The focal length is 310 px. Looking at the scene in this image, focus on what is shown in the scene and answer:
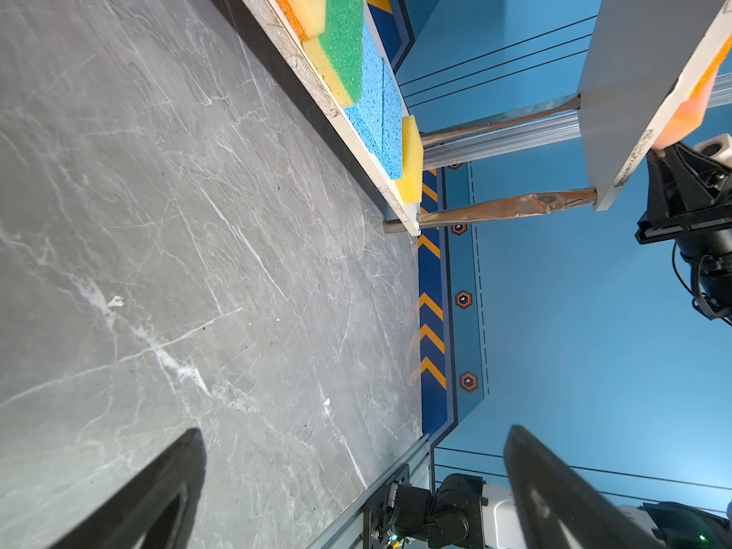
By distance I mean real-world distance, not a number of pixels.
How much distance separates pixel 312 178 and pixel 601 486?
81.2cm

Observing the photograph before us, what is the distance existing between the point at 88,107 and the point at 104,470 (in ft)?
0.58

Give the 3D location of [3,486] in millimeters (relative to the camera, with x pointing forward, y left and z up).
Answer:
(122, 149, -82)

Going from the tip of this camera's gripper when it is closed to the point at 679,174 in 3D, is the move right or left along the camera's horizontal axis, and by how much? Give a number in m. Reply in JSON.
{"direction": "right", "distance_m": 0.338}

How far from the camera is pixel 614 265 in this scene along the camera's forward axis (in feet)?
2.39

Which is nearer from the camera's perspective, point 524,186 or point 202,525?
point 202,525

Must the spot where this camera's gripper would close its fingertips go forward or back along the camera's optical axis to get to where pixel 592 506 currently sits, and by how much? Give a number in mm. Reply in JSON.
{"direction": "back", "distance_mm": 29}

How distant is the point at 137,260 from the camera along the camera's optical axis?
6.90 inches

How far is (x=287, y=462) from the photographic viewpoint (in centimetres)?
28.7

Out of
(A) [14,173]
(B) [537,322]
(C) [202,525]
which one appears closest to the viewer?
(A) [14,173]

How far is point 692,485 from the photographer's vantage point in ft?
2.01

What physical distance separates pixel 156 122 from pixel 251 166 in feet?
0.27

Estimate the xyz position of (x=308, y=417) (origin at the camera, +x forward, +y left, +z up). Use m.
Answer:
(0.320, 0.061, -0.139)

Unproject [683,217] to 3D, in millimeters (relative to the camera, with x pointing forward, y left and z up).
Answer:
(346, -344, 58)

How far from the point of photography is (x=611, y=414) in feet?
2.23

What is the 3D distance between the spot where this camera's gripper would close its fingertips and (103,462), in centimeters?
14.9

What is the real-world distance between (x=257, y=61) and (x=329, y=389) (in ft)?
1.07

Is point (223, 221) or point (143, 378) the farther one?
point (223, 221)

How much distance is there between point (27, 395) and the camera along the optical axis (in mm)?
130

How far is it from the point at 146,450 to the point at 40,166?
0.486 ft

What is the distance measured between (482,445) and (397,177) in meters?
0.66

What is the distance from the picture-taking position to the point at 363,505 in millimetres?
426

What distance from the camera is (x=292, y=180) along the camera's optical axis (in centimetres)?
31.8

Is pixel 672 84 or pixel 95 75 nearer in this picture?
pixel 95 75

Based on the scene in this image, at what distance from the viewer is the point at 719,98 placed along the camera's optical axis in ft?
2.29

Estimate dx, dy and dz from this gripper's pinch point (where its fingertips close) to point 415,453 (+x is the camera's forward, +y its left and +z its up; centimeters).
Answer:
(58.0, -10.9, -31.1)

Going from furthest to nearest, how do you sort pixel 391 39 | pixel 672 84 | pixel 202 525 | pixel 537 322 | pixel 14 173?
1. pixel 537 322
2. pixel 391 39
3. pixel 672 84
4. pixel 202 525
5. pixel 14 173
